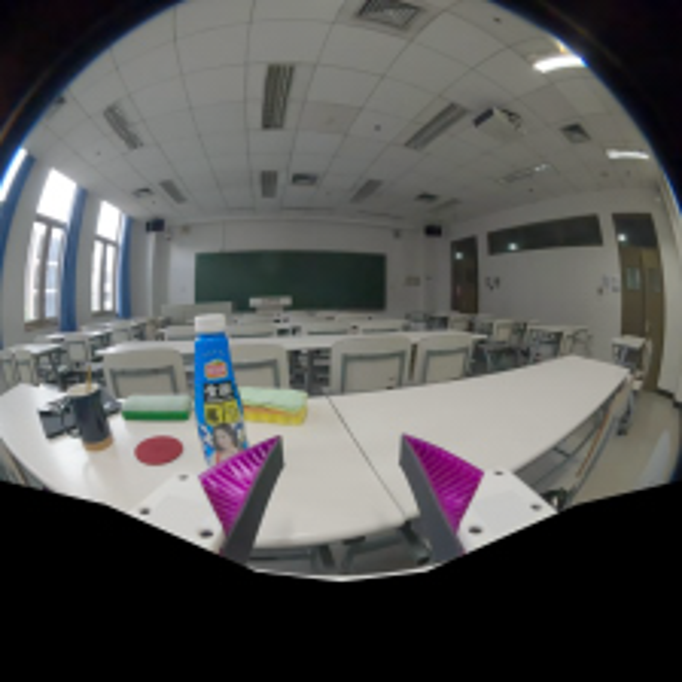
Does the white table at pixel <427, 418> sit beyond the 100 cm mark from the camera? (yes/no) -> no
Taking 10 cm as the threshold, is the flat red disc at pixel <159, 452> beyond it from the camera? (yes/no) -> yes
Report the depth value at the spot at <175, 415>. -> Its depth is about 42 cm.
Could you figure out which of the spot at <257, 208> and the dark chalkboard at pixel <290, 278> is farther away? -> The dark chalkboard at pixel <290, 278> is further away.
How much distance lies between the dark chalkboard at pixel <290, 278> and the flat red disc at pixel <159, 452>, point to point? -> About 614 cm, straight-line.
